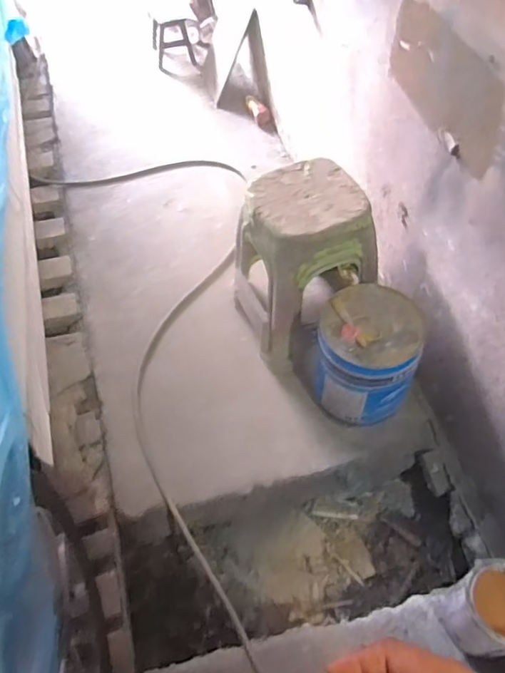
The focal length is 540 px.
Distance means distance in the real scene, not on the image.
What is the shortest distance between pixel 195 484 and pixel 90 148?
1.704 m

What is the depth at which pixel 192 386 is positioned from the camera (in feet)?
5.503

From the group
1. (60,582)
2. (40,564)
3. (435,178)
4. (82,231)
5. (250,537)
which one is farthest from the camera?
(82,231)

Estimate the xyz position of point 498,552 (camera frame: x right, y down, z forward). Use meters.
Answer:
(0.647, 0.568, 1.414)

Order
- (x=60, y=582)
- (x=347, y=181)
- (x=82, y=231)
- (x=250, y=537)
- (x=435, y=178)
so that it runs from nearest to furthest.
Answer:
(x=60, y=582), (x=435, y=178), (x=347, y=181), (x=250, y=537), (x=82, y=231)

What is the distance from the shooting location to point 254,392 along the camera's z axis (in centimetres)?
163.8

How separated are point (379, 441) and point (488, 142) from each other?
2.932 ft

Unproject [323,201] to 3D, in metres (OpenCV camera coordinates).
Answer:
(0.187, -0.356, 1.419)

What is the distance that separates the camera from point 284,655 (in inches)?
50.00

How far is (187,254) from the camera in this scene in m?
2.008

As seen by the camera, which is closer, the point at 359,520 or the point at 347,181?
the point at 347,181

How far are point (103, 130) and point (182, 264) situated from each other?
103.4cm

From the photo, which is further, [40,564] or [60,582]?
[60,582]

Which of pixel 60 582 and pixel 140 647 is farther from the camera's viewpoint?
pixel 140 647

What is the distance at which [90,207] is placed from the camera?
7.391ft

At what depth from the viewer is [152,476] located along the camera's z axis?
1.529 metres

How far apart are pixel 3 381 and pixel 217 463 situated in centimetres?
74.0

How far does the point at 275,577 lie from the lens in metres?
1.652

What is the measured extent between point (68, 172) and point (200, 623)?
1892 mm

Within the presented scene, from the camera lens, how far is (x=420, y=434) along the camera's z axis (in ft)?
5.371

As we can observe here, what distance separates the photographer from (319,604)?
1.506 m

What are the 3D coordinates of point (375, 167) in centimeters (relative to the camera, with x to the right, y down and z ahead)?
(35.5, -48.7, 155.6)

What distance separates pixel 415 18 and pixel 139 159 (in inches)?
61.41
